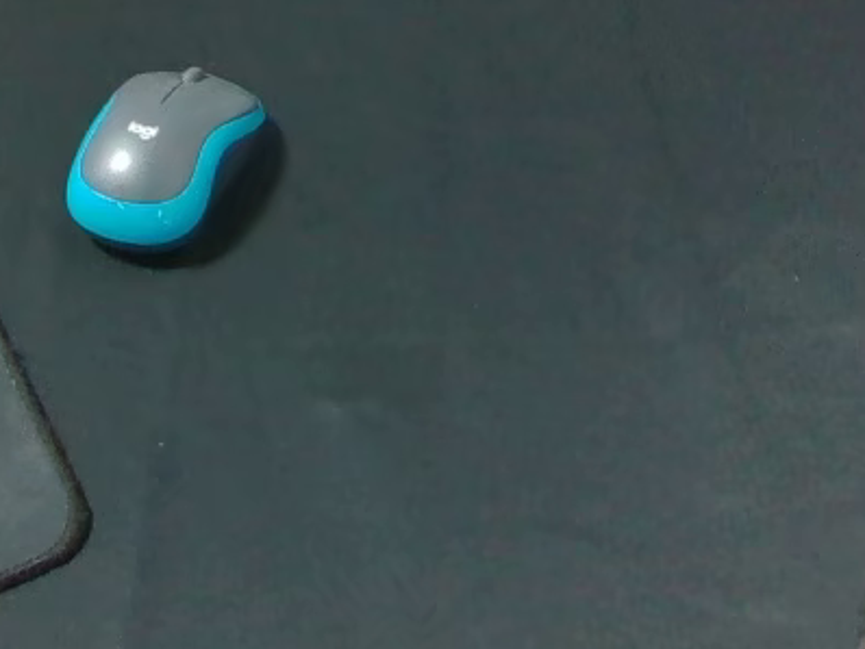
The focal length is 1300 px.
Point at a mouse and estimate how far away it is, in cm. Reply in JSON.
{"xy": [164, 144], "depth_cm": 48.7}
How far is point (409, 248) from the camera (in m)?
0.51
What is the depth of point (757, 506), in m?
0.43
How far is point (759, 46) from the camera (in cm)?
58.3
